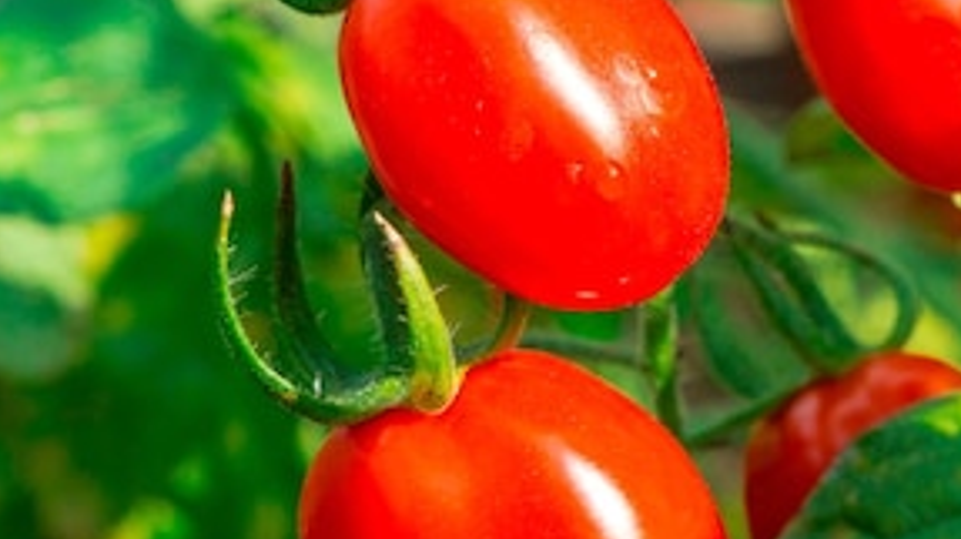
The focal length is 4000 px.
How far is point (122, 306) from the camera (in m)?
0.501
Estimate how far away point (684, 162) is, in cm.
28.5
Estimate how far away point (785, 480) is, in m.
0.340
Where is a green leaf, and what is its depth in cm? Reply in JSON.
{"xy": [68, 65], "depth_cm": 42.7}
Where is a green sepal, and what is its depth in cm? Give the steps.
Position in the image: (309, 349)
Edge pixels: (215, 259), (457, 386)
Apparent size = sqrt((457 - 215)^2 + (386 - 259)^2) = 273 px
Physical size: about 2.0 cm
Depth = focal length * physical size / apparent size = 4000 * 2.0 / 273 = 29.3 cm
